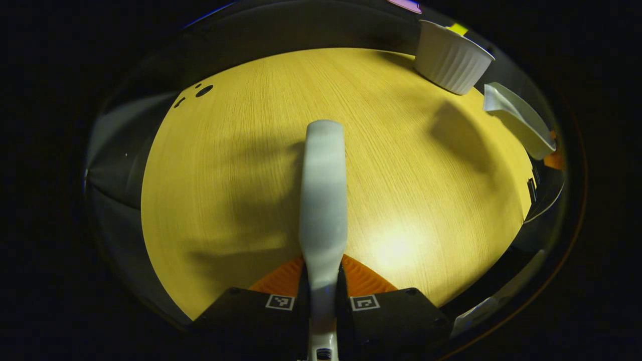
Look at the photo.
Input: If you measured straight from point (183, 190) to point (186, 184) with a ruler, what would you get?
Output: That's roughly 11 millimetres.
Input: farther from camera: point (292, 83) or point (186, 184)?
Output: Point (292, 83) is deeper.
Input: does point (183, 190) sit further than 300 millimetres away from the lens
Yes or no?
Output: no
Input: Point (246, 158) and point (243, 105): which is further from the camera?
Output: Point (243, 105) is the farther one.
